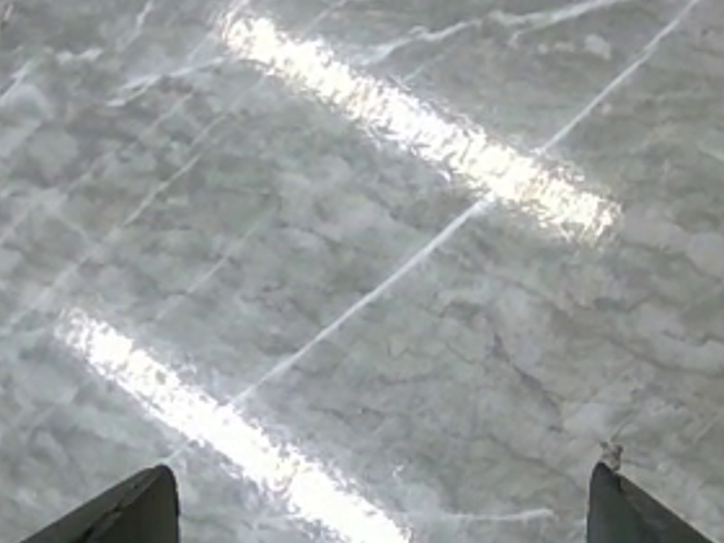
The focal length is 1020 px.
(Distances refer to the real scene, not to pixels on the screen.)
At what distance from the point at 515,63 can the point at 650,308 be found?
83 millimetres

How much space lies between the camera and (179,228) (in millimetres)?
341

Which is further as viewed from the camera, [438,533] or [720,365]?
[438,533]

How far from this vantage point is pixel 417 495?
29.9cm

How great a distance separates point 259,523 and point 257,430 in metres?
0.029

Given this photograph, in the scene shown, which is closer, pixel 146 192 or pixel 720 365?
pixel 720 365

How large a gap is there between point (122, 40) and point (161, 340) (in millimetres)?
104

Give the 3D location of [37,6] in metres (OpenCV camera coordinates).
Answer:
(-0.114, -0.093, 0.374)

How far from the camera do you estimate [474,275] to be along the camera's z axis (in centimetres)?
30.1

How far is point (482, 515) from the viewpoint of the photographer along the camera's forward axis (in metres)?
0.291

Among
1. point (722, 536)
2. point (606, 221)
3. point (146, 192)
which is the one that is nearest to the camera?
point (722, 536)

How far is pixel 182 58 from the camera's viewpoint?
34.9 cm

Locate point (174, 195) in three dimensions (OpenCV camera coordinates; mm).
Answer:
(-61, -24, 343)

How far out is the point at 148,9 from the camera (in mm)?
356

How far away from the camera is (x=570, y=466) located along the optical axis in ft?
0.928

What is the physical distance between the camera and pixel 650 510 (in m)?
0.122

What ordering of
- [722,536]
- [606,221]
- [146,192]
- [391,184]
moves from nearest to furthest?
[722,536], [606,221], [391,184], [146,192]

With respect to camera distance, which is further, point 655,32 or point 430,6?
point 430,6

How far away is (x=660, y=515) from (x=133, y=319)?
252 mm

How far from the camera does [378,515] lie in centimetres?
30.2

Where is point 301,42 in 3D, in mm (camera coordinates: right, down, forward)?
(-19, -72, 333)

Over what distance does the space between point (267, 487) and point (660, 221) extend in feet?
0.472

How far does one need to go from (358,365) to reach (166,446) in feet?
0.237
